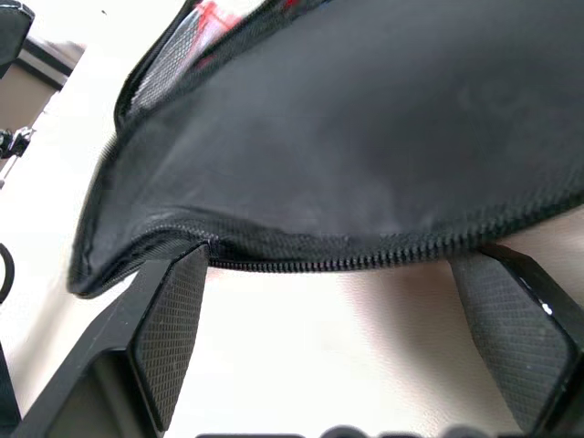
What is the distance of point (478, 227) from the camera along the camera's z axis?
85 mm

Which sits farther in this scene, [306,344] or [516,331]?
[306,344]

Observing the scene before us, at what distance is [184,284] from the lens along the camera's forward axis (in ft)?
0.27

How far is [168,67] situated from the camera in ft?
0.85

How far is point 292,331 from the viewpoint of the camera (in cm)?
13.7

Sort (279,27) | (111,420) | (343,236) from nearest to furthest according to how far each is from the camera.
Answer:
(111,420) → (343,236) → (279,27)

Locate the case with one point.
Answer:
(365,182)

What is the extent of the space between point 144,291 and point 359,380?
0.08m

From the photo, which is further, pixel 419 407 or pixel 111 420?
pixel 419 407

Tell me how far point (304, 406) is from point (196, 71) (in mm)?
189

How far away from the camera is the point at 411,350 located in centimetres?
10.8

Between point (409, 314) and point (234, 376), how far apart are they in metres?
0.07

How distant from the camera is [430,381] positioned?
102mm

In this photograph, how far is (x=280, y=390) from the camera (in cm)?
13.1

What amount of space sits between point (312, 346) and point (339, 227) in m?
0.05

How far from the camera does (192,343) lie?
8.6 centimetres

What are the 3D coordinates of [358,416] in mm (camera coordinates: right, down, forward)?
(22, 61, 111)

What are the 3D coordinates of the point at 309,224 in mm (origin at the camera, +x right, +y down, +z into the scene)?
(7, 1, 107)
